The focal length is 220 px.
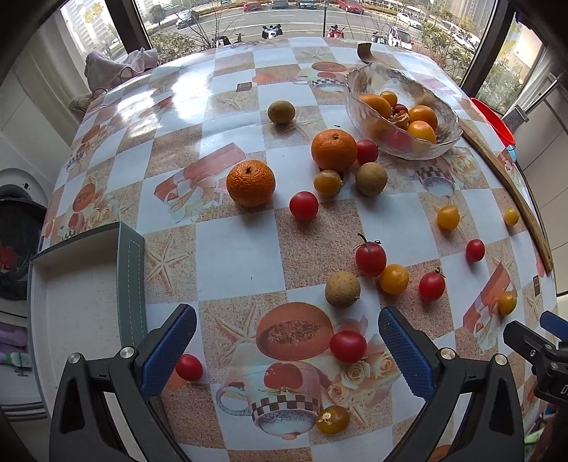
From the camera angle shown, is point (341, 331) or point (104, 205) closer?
point (341, 331)

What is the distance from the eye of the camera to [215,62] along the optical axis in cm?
26.0

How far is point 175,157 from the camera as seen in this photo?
0.641 feet

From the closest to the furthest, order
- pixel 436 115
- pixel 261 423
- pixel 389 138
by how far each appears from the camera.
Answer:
1. pixel 261 423
2. pixel 389 138
3. pixel 436 115

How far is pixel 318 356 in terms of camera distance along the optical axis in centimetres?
13.5

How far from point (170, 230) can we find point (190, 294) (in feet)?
0.193

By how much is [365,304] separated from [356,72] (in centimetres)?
22.5

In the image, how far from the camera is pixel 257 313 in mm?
146

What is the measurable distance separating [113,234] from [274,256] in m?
0.138

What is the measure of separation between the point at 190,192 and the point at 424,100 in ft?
0.908

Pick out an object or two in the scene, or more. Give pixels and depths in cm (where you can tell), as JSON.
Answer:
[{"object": "glass bowl", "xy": [440, 142]}, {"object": "grey box", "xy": [131, 284], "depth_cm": 13.8}]

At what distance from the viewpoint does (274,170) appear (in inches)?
7.21

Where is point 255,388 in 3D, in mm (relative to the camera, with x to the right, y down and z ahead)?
(-22, 102, 129)

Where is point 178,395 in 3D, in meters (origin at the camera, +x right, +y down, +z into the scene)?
(-0.084, 0.119, 0.125)

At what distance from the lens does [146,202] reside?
0.590 ft

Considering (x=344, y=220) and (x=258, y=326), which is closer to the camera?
(x=258, y=326)

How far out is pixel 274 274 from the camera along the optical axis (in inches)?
6.09

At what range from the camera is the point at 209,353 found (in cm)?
13.7
